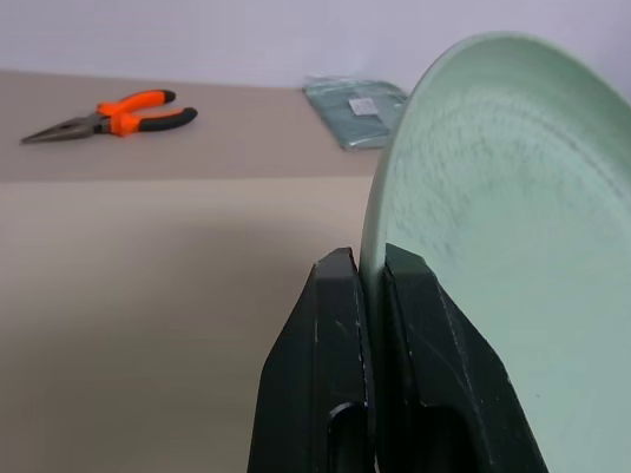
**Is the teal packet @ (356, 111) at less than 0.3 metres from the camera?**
no

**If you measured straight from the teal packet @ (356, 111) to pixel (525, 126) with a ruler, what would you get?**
Around 0.453 metres.

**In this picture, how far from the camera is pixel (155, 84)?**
It's about 0.560 metres away.

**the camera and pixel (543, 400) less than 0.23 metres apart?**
yes

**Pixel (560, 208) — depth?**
Depth: 0.174 metres.

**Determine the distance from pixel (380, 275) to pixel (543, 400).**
Roughly 0.083 metres in a straight line.

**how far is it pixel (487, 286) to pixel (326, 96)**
That's roughly 0.533 metres.

